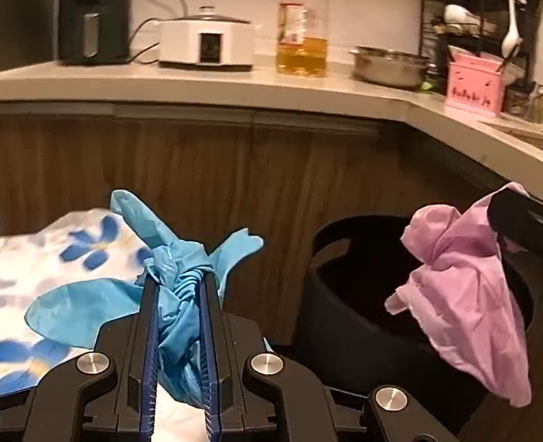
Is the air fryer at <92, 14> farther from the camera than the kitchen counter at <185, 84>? Yes.
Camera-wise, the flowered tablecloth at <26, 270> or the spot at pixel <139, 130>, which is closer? flowered tablecloth at <26, 270>
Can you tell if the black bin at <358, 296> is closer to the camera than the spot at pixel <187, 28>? Yes.
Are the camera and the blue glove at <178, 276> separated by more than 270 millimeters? No.
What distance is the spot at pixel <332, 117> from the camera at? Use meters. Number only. 0.850
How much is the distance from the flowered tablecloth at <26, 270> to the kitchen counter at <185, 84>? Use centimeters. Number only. 51.2
